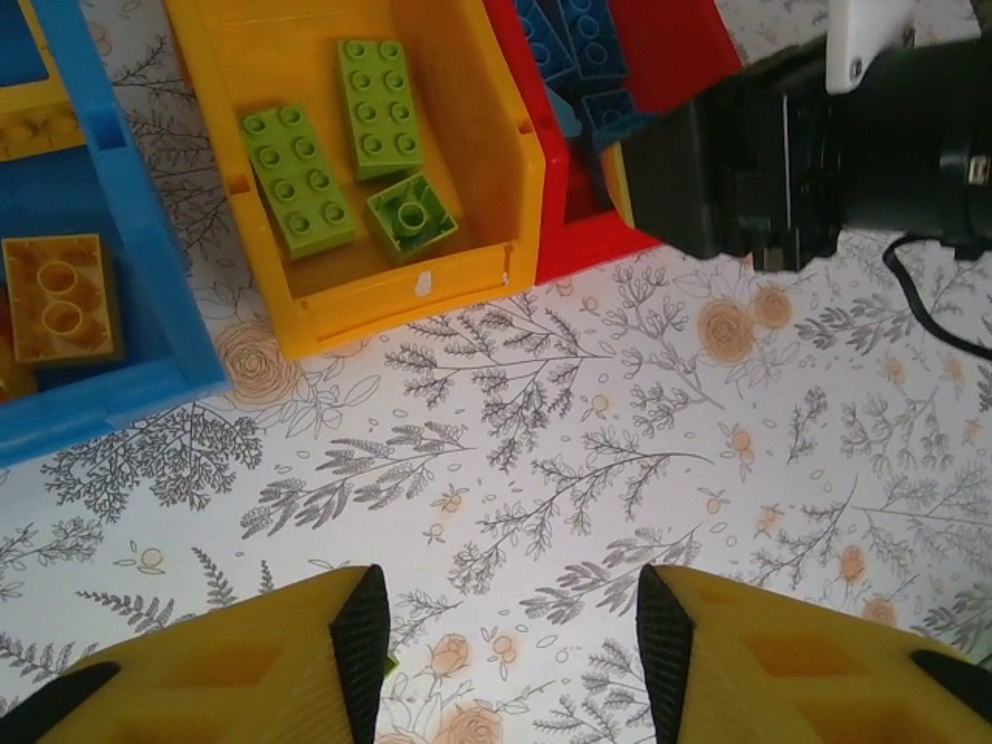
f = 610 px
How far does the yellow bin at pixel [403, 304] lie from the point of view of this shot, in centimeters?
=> about 26.3 cm
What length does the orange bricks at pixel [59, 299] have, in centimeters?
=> about 4.9 cm
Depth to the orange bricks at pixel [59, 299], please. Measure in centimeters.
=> about 22.9 cm
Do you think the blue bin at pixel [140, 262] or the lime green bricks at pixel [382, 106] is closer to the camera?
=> the blue bin
